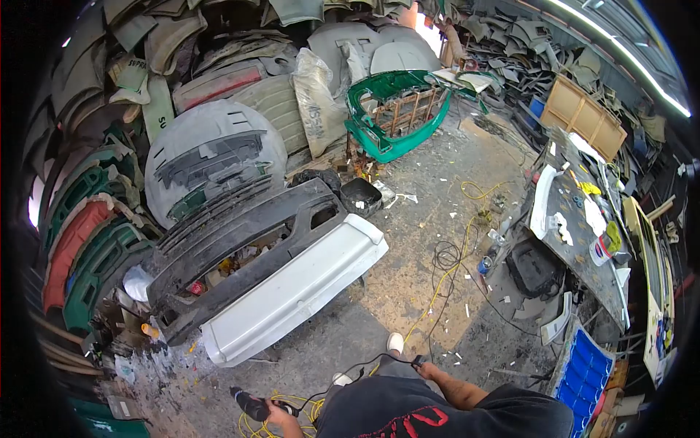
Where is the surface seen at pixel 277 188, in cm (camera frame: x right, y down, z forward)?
(-59.0, -20.5, 150.5)

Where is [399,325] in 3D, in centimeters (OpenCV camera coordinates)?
(27.4, 75.7, 142.7)

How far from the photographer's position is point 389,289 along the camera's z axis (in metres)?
1.581

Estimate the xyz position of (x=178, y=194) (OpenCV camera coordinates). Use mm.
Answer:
(-1694, -213, 1562)

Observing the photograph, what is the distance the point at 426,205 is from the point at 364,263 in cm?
126.1

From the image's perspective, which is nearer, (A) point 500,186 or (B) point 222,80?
(B) point 222,80

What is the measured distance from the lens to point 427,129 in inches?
104.69

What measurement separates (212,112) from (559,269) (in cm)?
364.5

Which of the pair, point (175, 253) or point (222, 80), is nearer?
point (175, 253)

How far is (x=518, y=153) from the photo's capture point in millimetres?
2865

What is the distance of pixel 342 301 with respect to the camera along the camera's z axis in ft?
5.156

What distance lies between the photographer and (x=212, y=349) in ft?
2.209

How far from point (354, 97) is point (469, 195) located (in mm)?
1536

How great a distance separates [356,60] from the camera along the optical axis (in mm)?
2555

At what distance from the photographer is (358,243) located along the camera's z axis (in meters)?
1.030

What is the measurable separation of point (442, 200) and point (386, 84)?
134.0 cm

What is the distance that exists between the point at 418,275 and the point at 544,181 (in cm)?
121.0

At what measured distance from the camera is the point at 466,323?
1.416 meters

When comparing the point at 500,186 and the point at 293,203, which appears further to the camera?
the point at 500,186

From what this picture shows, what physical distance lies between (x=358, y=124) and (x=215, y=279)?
171.2 cm

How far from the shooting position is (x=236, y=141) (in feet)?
5.776

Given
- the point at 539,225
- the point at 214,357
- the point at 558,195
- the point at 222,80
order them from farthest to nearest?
1. the point at 222,80
2. the point at 558,195
3. the point at 539,225
4. the point at 214,357

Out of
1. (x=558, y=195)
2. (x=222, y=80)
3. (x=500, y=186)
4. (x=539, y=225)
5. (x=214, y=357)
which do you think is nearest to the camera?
(x=214, y=357)
